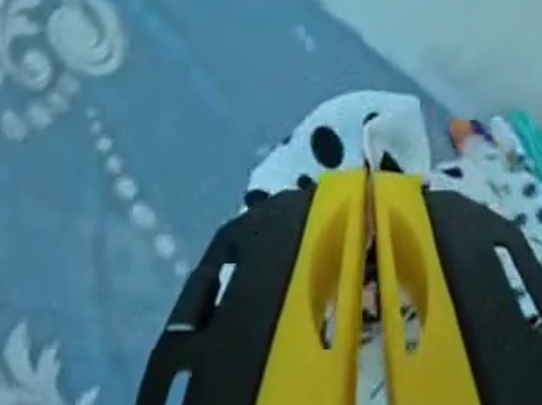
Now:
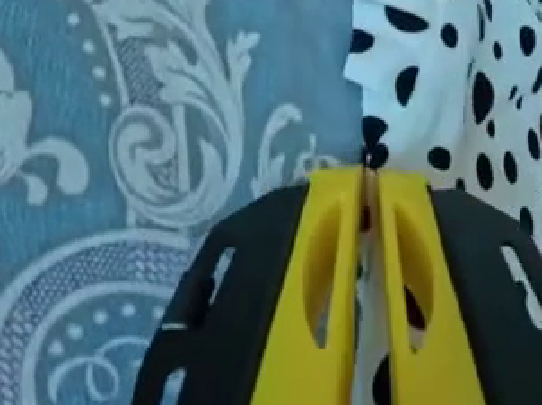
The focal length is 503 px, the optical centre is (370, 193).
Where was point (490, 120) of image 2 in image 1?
hidden
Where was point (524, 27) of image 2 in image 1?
hidden
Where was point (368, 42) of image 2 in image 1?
hidden
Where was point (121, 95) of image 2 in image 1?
out of view
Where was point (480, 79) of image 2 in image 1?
hidden
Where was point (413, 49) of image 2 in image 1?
hidden
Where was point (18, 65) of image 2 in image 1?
out of view
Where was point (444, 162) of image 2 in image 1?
out of view
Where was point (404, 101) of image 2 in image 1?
out of view
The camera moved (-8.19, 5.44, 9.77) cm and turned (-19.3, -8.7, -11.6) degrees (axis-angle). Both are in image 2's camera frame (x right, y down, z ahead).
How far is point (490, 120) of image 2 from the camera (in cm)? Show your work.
Same point in image 1: hidden, so can't triangulate
Depth ≈ 32.4 cm
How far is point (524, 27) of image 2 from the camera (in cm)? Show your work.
Same point in image 1: hidden, so can't triangulate
Depth ≈ 39.3 cm
